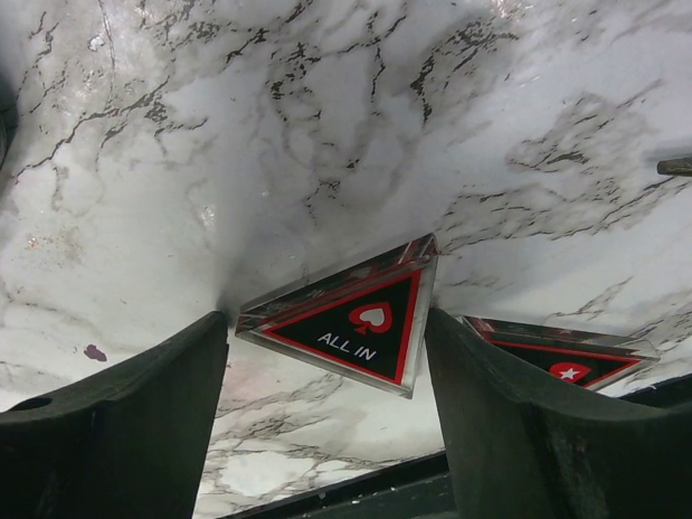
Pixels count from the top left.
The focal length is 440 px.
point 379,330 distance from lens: 14.4 cm.
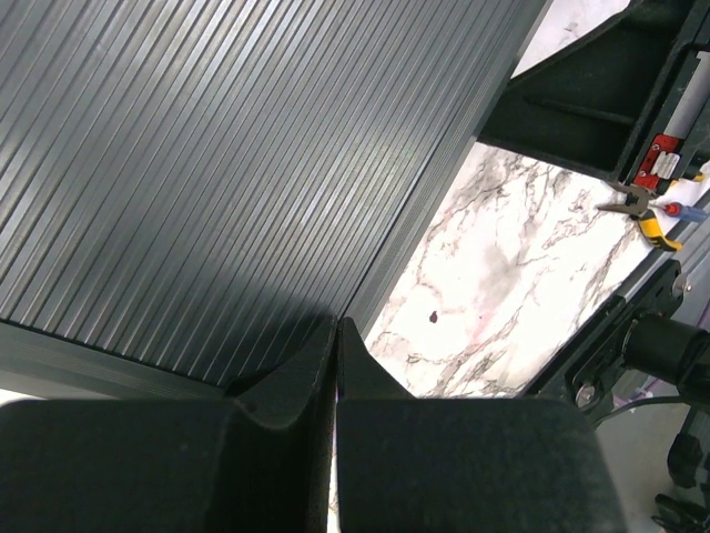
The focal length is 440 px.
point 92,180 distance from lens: 10.9 cm.
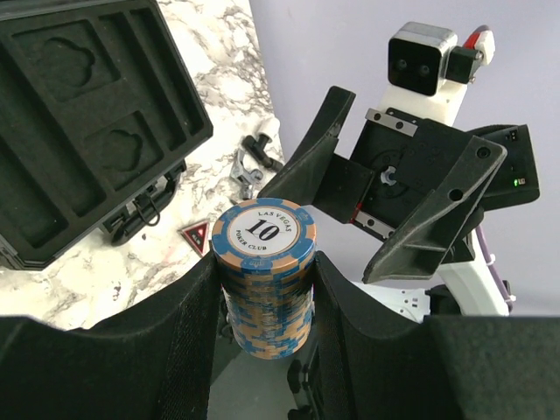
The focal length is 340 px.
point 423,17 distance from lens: 65.5 cm.
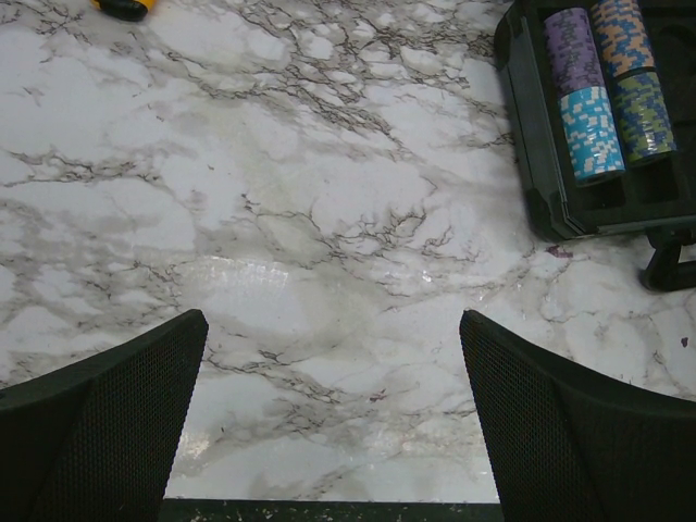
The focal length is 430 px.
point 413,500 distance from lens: 32.1 cm.
